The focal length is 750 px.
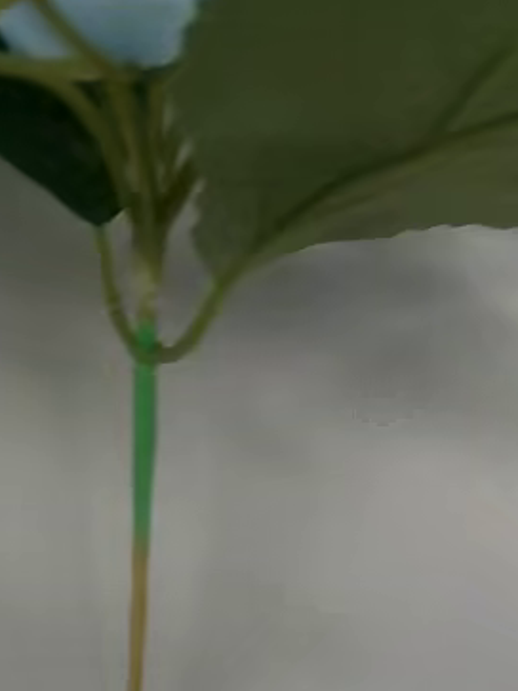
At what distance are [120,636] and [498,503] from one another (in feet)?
0.295

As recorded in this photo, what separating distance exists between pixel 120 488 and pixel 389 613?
2.56 inches

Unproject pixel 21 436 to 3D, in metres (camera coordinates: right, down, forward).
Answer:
(-0.053, 0.021, 0.170)

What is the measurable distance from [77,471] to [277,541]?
4.7 centimetres

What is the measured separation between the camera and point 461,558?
0.155 m

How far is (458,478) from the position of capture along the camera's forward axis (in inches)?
6.04

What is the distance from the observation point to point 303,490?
6.28 inches

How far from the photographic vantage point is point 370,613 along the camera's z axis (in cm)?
16.0

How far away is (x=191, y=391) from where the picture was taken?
0.530 feet

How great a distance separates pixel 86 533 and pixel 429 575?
77mm

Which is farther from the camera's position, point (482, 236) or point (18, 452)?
point (18, 452)

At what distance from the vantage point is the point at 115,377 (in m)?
0.164

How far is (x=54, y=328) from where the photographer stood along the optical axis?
0.166 m

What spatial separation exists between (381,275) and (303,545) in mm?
60

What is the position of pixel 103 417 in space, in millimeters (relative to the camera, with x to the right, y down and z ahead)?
(-34, 16, 166)

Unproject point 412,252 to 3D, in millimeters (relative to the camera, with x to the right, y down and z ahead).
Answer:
(31, -19, 151)

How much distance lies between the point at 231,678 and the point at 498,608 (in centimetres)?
6.2

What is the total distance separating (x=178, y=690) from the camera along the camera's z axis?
169mm

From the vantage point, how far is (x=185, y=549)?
0.165 m
